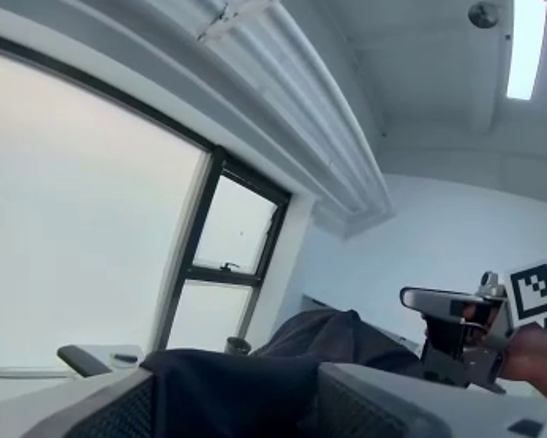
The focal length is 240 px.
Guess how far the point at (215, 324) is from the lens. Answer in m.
1.893 m
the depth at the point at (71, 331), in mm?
1003 mm
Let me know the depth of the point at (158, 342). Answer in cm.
138.6 cm
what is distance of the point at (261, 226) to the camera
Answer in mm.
2143 mm
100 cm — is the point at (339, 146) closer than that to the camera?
No
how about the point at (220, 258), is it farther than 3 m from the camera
No
